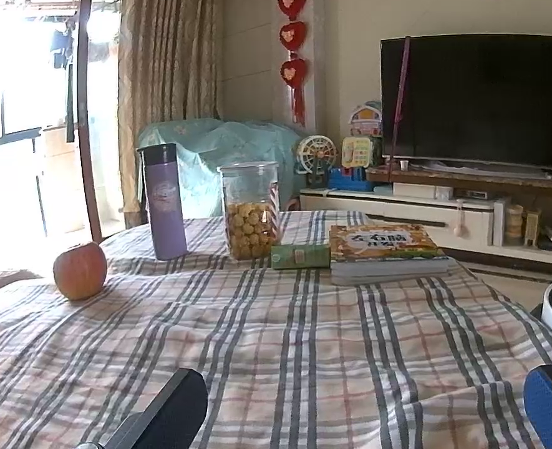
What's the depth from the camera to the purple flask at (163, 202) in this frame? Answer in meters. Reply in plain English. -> About 0.649 m from the camera.
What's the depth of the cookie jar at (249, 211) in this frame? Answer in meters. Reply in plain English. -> About 0.618 m from the camera.
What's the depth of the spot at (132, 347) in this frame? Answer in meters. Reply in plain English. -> About 0.372 m from the camera.
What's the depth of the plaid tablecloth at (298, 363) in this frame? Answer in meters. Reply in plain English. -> About 0.324 m from the camera.
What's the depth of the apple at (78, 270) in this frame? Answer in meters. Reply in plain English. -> About 0.523 m from the camera.
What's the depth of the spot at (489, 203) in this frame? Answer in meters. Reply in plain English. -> About 1.662 m from the camera.
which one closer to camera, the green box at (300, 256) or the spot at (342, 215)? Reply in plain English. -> the green box at (300, 256)
